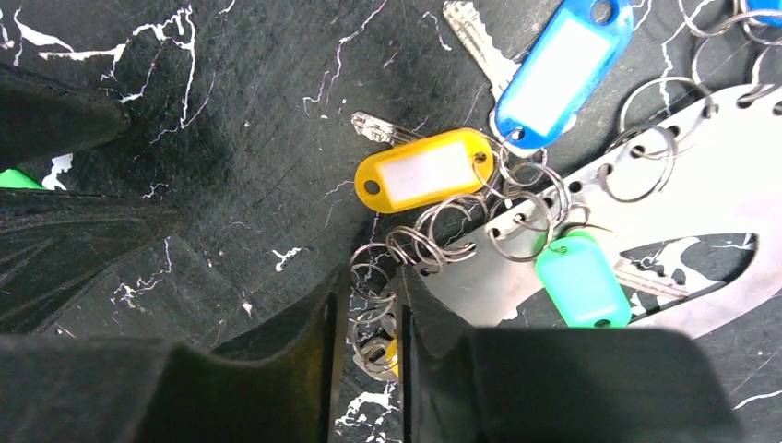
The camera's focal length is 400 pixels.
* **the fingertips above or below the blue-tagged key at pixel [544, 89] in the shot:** below
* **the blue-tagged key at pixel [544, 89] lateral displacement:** right by 5.4 cm
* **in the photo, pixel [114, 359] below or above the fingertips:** below
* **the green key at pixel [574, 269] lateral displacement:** right by 6.9 cm
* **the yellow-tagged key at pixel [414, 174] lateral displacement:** right by 1.6 cm
